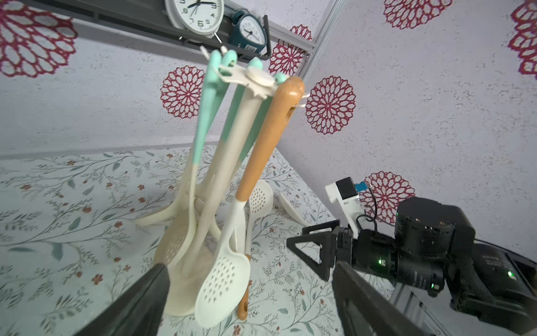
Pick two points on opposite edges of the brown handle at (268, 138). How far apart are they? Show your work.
Real size ≈ 1.8 cm
Edge pixels: (259, 134), (277, 143)
Size in pixels = √((277 − 259)² + (143 − 134)²) = 20 px
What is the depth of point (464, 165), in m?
0.491
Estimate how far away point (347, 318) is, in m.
0.083
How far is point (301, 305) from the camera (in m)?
0.448
